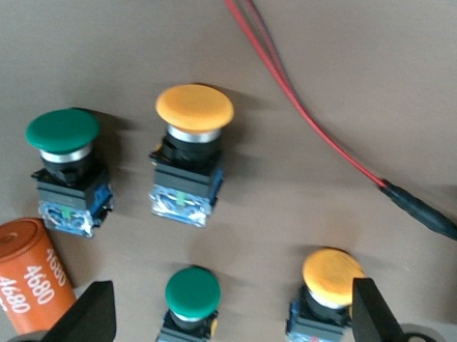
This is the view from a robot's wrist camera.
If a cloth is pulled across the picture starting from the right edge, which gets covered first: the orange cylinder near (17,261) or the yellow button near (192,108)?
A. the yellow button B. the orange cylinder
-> A. the yellow button
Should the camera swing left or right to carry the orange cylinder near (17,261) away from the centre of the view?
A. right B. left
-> A. right
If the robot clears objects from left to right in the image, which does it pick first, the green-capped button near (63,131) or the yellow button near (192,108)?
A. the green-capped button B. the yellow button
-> A. the green-capped button
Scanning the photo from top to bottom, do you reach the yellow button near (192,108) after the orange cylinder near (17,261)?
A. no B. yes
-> A. no
